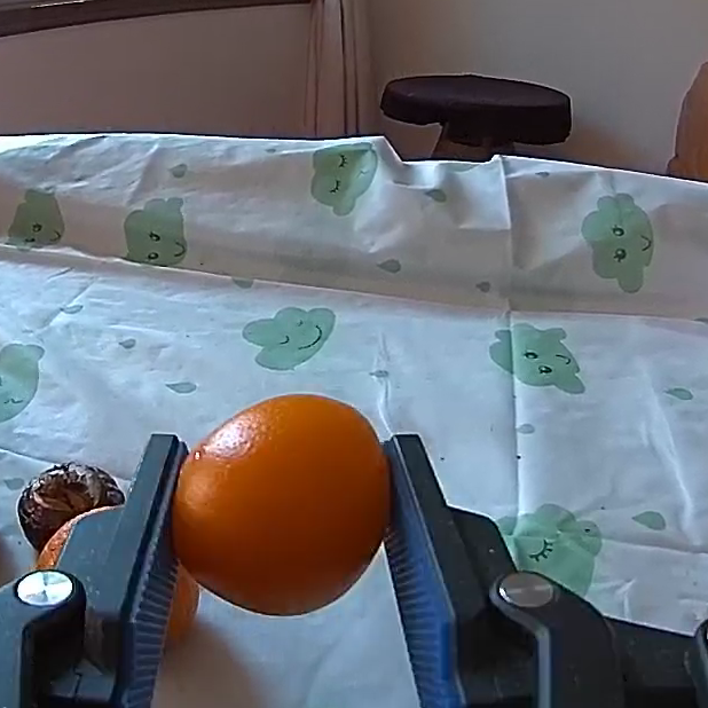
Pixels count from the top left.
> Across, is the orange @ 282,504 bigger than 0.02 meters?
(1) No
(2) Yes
(2) Yes
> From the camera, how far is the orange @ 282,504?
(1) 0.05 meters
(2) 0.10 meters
(2) 0.10 meters
